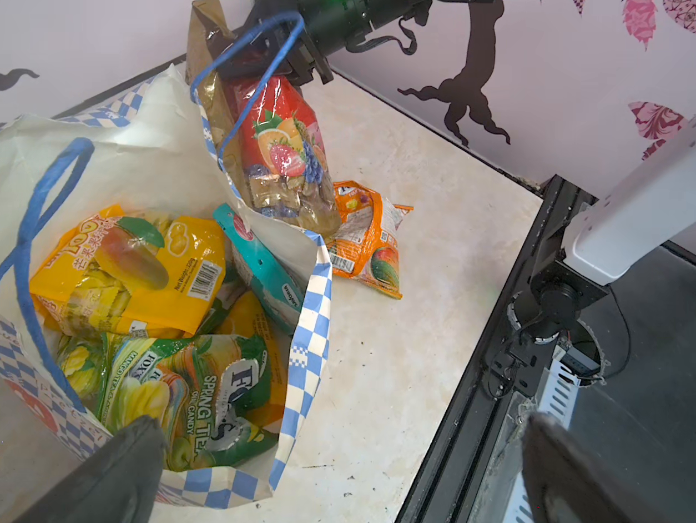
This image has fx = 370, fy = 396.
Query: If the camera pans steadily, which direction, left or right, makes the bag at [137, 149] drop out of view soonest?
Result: right
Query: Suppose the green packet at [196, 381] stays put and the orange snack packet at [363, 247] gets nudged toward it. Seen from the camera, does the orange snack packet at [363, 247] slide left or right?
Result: left
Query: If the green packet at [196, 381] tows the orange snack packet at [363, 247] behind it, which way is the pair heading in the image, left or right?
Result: left
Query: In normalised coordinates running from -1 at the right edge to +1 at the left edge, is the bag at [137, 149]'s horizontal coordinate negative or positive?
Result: positive
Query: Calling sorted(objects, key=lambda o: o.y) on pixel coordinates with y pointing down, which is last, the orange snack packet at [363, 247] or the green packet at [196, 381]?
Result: the green packet
